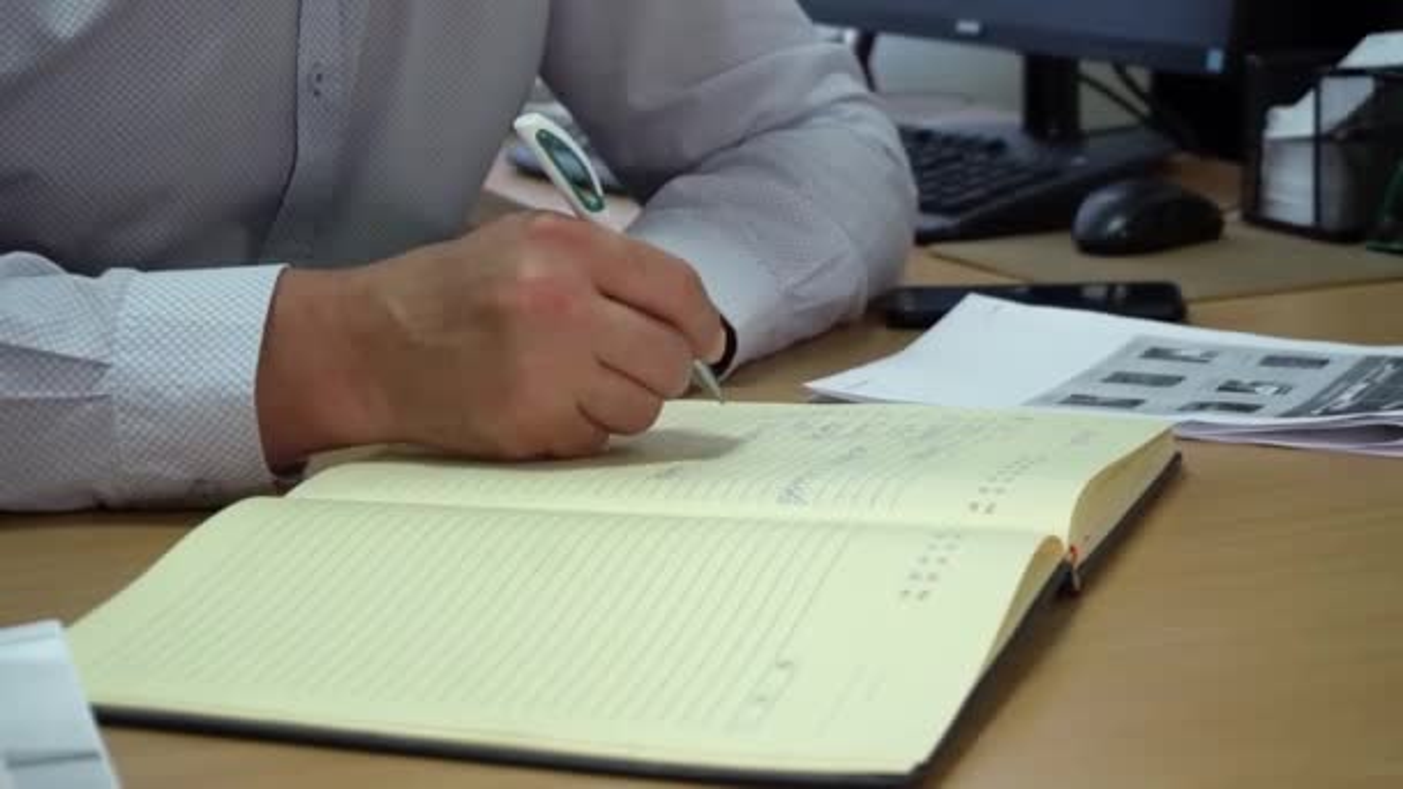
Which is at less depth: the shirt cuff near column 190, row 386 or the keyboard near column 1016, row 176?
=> shirt cuff
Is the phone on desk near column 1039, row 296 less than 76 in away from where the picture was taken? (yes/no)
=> Yes.
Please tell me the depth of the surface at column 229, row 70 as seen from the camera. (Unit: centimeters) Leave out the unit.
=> 137.0
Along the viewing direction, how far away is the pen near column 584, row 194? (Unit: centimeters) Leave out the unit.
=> 123.9
